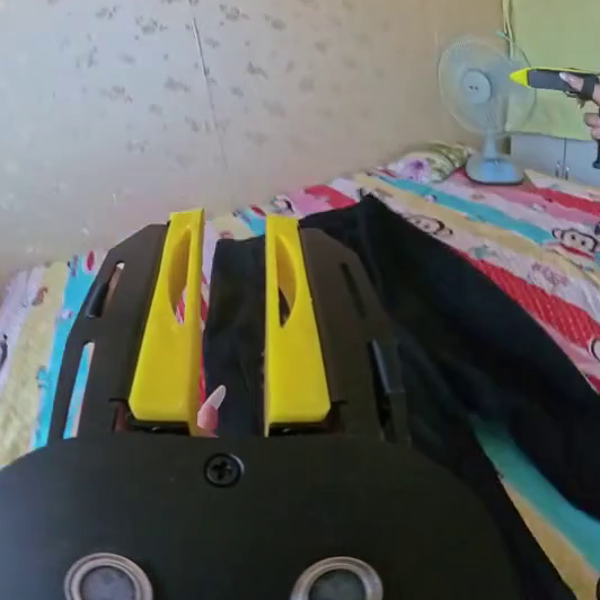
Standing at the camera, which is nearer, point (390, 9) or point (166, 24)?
point (166, 24)

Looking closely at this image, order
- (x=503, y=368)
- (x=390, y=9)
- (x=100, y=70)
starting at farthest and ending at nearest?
(x=390, y=9), (x=100, y=70), (x=503, y=368)

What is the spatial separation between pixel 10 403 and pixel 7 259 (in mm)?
844

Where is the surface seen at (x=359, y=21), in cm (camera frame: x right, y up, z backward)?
(37.9, 136.4, -122.8)

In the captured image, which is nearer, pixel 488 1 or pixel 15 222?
pixel 15 222

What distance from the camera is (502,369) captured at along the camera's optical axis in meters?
0.613

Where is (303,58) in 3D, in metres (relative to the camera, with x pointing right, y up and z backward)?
(0.064, 1.101, -1.214)

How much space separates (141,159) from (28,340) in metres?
0.832

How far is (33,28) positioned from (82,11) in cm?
22.0

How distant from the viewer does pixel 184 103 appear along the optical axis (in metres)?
1.084

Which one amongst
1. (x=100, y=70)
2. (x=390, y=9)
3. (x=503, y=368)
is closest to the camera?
(x=503, y=368)

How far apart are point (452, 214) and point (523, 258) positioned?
0.367 m

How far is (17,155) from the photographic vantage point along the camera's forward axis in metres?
0.846

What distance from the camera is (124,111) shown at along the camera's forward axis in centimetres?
98.6

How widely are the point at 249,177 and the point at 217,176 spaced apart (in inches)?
6.26

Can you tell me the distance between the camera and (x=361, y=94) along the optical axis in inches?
56.92

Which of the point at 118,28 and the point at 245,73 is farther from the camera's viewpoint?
the point at 245,73

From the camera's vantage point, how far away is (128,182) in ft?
3.723

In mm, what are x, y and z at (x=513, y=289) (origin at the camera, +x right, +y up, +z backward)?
(605, -1, -822)

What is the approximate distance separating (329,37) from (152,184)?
1.118 m

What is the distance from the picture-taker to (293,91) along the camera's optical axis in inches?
50.42

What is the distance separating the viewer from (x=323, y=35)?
1192 millimetres

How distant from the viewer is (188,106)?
1.100 metres
